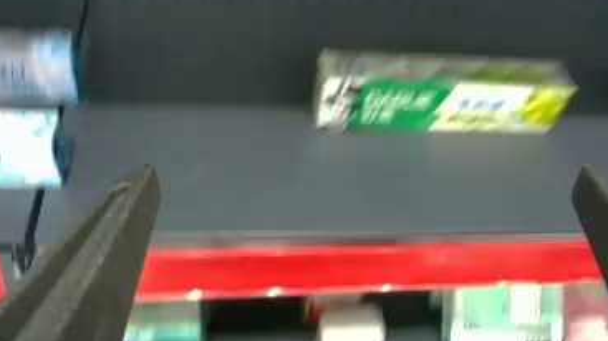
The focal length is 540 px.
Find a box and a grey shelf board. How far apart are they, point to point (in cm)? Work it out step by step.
Box: at (383, 91), depth: about 43.3 cm
Grey shelf board: at (265, 179), depth: about 41.4 cm
Gap across the image: about 11.6 cm
Depth gap = 43.3 - 41.4 = 1.9 cm
Straight-line distance = sqrt(gap across the image^2 + depth gap^2) = sqrt(11.6^2 + 1.9^2) = 11.8 cm
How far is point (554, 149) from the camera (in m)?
0.486
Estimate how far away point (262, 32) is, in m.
0.530
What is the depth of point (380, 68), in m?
0.437
